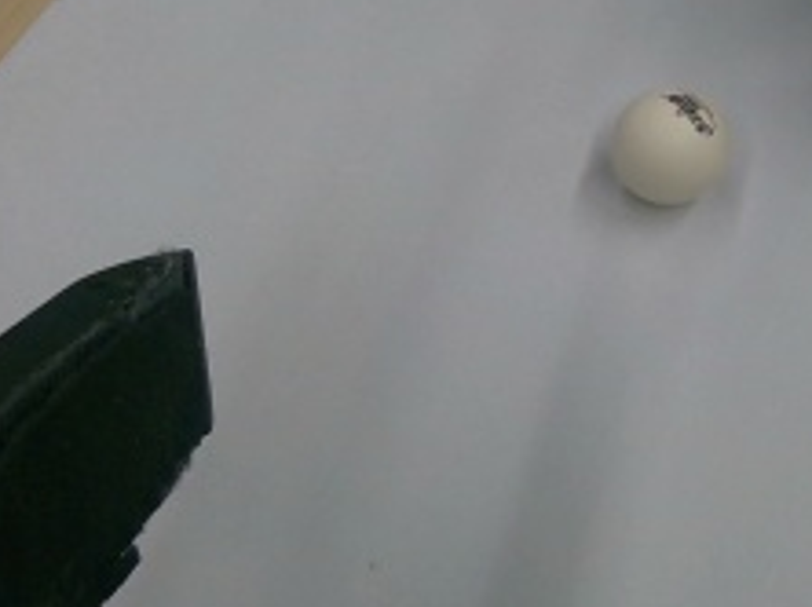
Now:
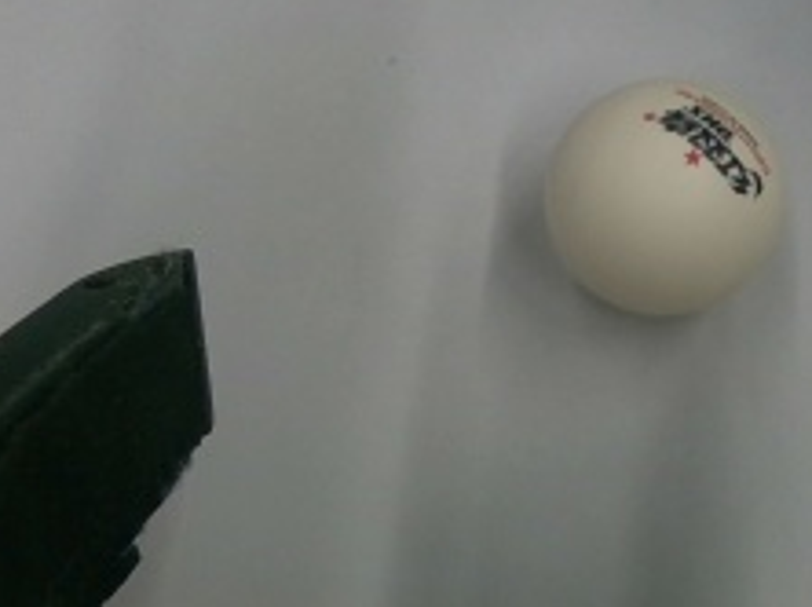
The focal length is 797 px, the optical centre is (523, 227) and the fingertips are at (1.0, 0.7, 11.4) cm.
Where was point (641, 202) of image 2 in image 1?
[656, 135]
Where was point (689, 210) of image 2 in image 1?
[678, 139]
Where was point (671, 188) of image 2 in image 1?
[669, 127]
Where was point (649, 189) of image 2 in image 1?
[659, 128]
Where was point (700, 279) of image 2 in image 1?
[679, 174]
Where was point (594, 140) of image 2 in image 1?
[636, 107]
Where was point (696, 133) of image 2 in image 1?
[682, 104]
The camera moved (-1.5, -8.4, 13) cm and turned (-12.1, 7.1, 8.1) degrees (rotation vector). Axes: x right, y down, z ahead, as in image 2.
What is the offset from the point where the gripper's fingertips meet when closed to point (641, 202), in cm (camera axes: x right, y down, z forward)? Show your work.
In image 1: (656, 135)
Lens distortion: small
Corrected for the turn = (656, 135) rotated by (12.1, -7.1, -8.1) degrees = (533, -52)
Disparity in y = -52 - 202 = -254 px
Pixels from centre = -52 - 227 = -279 px
Depth = (focal length × move down - pixels from centre × move ahead) / disparity = (797 × (-8.4) - (-279) × 13) / (-254) = (-6694.8 - (-3627)) / (-254) = -3067.8 / (-254) = 12.1 cm
Right of the camera = (x - centre x) × depth / focal length = (641 - 523) × 12.1 / 797 = 1.8 cm
Down from the camera = (y - centre y) × depth / focal length = (202 - 227) × 12.1 / 797 = -0.4 cm
Offset = (right, down, depth) - fingertips = (1.8, -0.4, 12.1) - (1.0, 0.7, 11.4) = (0.8, -1.1, 0.7) cm
Between the fingers? maybe
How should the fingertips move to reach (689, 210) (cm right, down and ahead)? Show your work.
In image 1: (678, 139)
Lens distortion: small
Corrected for the turn = (678, 139) rotated by (12.1, -7.1, -8.1) degrees = (556, -50)
Disparity in y = -50 - 210 = -260 px
Pixels from centre = -50 - 227 = -277 px
Depth = (focal length × move down - pixels from centre × move ahead) / disparity = (797 × (-8.4) - (-277) × 13) / (-260) = (-6694.8 - (-3601)) / (-260) = -3093.8 / (-260) = 11.9 cm
Right of the camera = (x - centre x) × depth / focal length = (689 - 523) × 11.9 / 797 = 2.5 cm
Down from the camera = (y - centre y) × depth / focal length = (210 - 227) × 11.9 / 797 = -0.3 cm
Offset = (right, down, depth) - fingertips = (2.5, -0.3, 11.9) - (1.0, 0.7, 11.4) = (1.5, -1.0, 0.5) cm
Between the fingers? maybe
